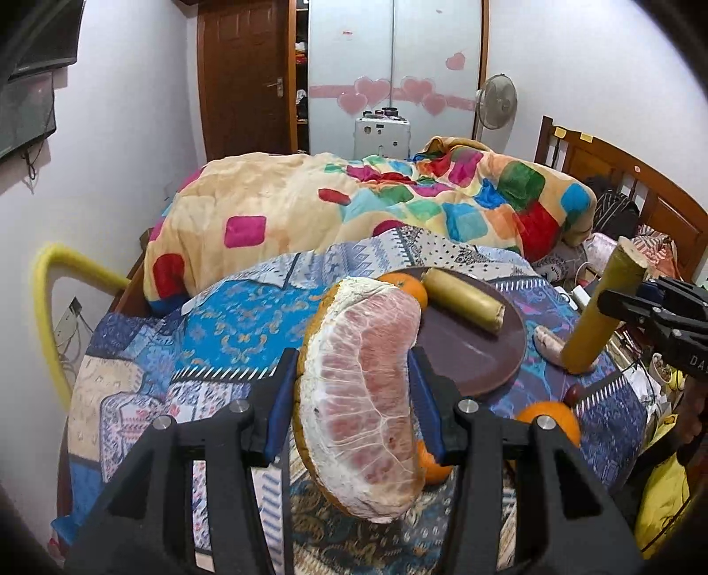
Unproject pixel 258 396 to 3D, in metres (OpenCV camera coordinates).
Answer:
(-0.033, 0.037, 0.082)

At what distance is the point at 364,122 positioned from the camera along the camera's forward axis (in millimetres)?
1520

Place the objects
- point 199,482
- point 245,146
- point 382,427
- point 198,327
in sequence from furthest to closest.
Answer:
point 245,146 > point 198,327 > point 199,482 > point 382,427

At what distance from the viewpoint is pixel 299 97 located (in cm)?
165.6

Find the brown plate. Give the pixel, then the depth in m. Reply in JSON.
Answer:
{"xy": [486, 354], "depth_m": 0.256}

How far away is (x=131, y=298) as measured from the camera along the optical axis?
0.46 m

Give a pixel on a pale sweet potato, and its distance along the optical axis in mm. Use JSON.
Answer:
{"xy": [546, 345], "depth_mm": 248}

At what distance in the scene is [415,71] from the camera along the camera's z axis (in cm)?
155.8

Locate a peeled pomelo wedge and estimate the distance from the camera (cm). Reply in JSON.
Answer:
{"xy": [363, 398], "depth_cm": 9.6}

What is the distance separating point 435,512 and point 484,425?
15.0 centimetres

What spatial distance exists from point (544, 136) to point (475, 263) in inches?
60.35

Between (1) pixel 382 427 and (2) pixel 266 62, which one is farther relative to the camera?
(2) pixel 266 62

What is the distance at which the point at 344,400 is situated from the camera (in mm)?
94

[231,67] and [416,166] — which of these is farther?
[231,67]

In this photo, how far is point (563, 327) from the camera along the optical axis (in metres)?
0.29

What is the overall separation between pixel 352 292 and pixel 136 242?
174.0 cm

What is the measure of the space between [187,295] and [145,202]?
137.1cm

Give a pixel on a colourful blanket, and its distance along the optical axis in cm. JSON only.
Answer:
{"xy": [376, 203], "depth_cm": 57.8}

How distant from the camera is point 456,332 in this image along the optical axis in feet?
0.93

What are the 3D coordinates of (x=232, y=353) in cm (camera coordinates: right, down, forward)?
(-13.2, 7.3, 26.6)

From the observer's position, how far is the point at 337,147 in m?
1.89
